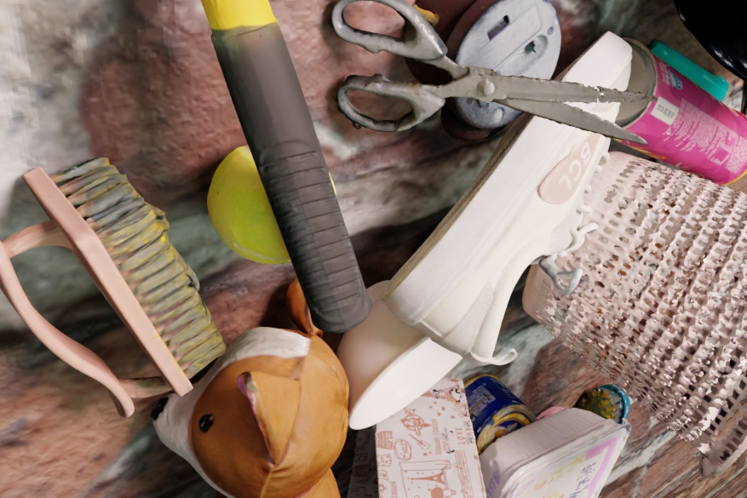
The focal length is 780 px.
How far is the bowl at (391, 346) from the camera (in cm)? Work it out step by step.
Endpoints: (349, 426), (435, 342)
True size ≈ 8.3 cm
Size in pixels = √((435 - 349)² + (426 - 342)²) = 120 px
Depth = focal length × true size / size in pixels = 780 × 8.3 / 120 = 54.0 cm
